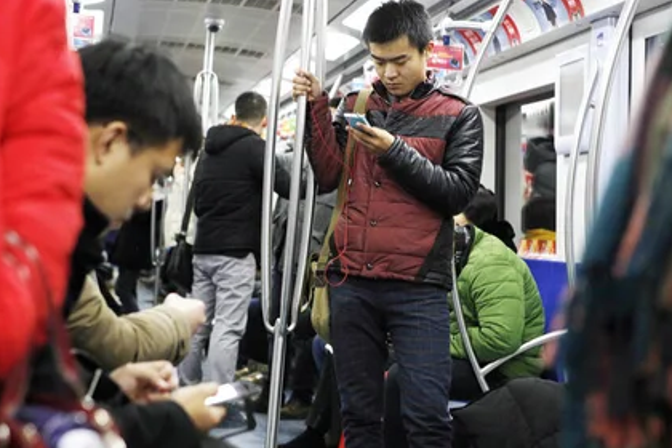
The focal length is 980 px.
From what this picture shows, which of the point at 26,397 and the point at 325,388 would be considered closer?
the point at 26,397

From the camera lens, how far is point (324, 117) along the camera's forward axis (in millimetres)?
2981

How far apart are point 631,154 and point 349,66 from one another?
863cm

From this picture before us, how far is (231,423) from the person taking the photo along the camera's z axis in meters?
5.07

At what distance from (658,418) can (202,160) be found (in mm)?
4410

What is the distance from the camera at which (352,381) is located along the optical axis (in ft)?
9.36

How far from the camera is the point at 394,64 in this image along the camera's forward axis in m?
2.96

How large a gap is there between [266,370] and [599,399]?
5418 mm

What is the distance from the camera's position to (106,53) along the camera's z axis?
151 centimetres

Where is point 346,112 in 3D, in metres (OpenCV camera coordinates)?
(0.03, -0.36, 3.15)

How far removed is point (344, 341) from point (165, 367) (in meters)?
1.12

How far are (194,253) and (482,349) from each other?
1.77 meters

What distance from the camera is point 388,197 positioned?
2.86 m

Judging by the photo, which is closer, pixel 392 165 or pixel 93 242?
pixel 93 242

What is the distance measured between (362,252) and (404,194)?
21 centimetres

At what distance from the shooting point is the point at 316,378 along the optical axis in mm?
5517

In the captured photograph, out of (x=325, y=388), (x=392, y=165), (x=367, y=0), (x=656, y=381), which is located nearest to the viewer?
(x=656, y=381)

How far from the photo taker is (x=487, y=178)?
7.40 m

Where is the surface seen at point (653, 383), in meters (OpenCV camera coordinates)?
(0.27, 0.13, 0.83)

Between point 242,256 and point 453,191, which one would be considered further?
point 242,256

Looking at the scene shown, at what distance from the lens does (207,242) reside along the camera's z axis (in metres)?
4.86

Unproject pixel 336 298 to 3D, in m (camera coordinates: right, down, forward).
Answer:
(0.00, 0.22, 2.89)

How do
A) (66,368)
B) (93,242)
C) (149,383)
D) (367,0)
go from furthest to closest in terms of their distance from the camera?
(367,0) > (149,383) > (93,242) > (66,368)
